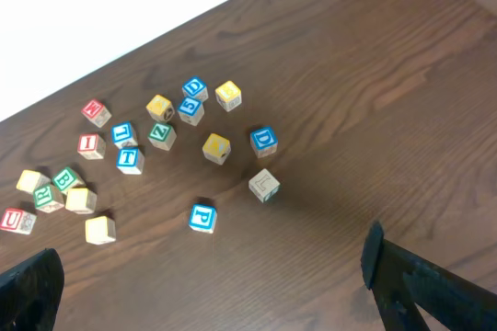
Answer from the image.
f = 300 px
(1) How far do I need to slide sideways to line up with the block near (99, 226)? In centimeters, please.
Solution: 15.0 centimeters left
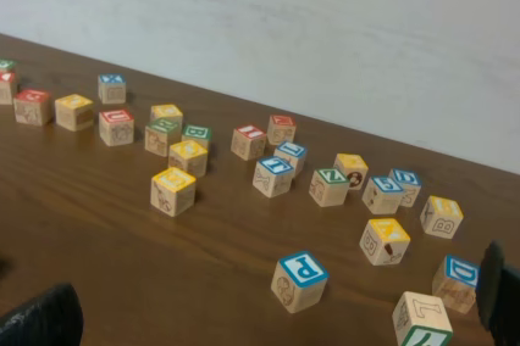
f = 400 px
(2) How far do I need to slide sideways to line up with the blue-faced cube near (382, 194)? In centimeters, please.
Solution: 11.4 centimeters right
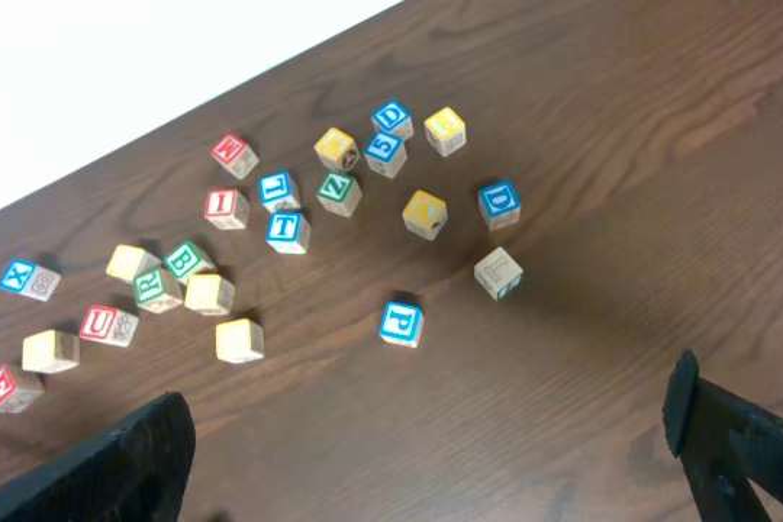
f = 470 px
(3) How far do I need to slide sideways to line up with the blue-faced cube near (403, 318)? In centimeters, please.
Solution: 1.8 centimeters left
